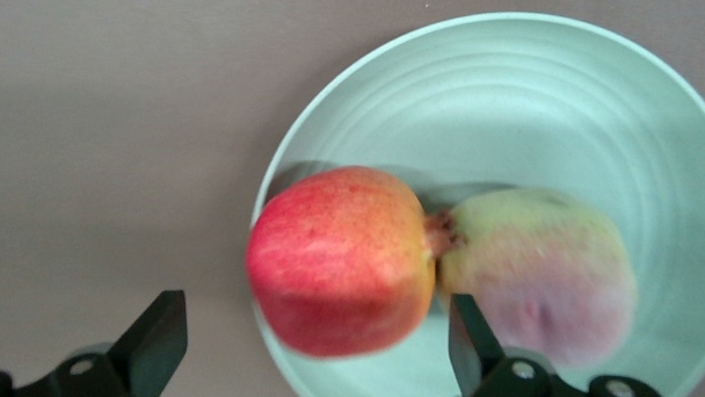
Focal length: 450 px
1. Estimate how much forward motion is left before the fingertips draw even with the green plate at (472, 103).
6.4 centimetres
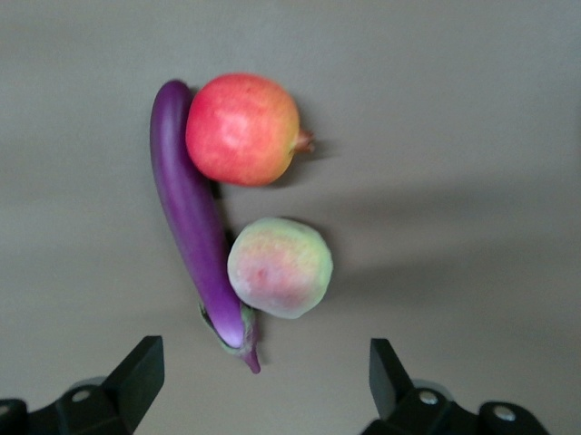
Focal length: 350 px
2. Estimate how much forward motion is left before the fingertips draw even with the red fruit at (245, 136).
6.5 centimetres
